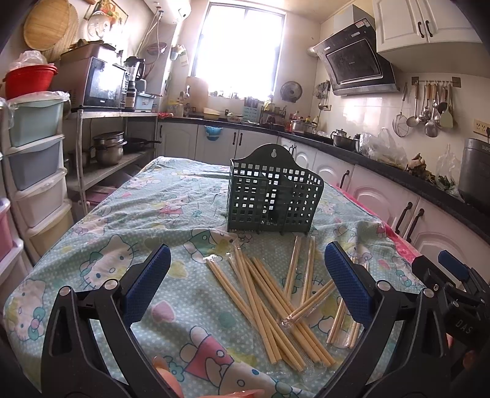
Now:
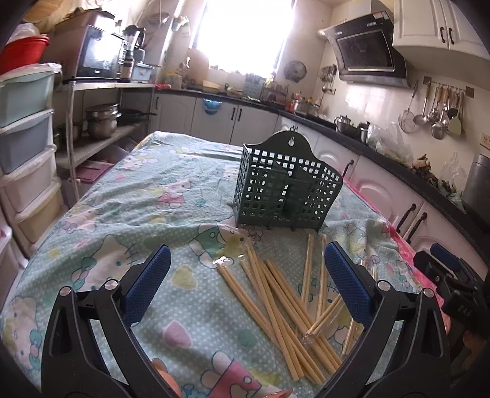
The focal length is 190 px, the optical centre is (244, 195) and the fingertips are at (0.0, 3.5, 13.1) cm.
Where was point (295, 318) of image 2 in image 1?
[276, 306]
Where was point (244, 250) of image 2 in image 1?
[232, 249]
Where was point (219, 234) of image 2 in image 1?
[210, 237]
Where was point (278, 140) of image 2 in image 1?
[261, 153]
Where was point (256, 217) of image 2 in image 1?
[245, 222]
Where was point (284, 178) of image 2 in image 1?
[265, 184]
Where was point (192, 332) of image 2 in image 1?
[177, 310]
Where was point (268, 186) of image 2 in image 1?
[254, 194]
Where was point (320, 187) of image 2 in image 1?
[304, 192]
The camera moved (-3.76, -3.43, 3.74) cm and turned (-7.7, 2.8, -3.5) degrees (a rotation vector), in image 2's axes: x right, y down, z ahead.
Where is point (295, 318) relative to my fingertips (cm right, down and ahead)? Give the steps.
Match in image 1: (276, 306)
Lens distortion: too large to triangulate
Depth ≈ 17.6 cm
Right of the camera ≈ 5.8 cm
Down from the camera ≈ 13.9 cm
From the fingertips = (right, down, depth) - fingertips = (5.8, 13.9, 17.6) - (0.0, 3.5, 13.1) = (5.8, 10.4, 4.5) cm
Between the fingers? no
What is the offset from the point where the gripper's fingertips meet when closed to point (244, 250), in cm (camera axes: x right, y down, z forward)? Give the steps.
Match in image 1: (232, 249)
Lens distortion: small
Corrected for the turn = (232, 249) rotated by (7.7, -2.8, 3.5) degrees = (221, 221)
Disparity in y = 221 - 250 = -29 px
Pixels from centre = 221 - 195 = 26 px
Depth = (focal length · move down - pixels from centre · move ahead) / disparity = (190 · (-3.43) - 26 · 3.74) / (-29) = (-651.7 - 97.24) / (-29) = -748.94 / (-29) = 25.8 cm
Right of the camera ≈ -0.1 cm
Down from the camera ≈ 7.7 cm
From the fingertips = (right, down, depth) - fingertips = (-0.1, 7.7, 25.8) - (0.0, 3.5, 13.1) = (-0.1, 4.2, 12.7) cm
Between the fingers? no
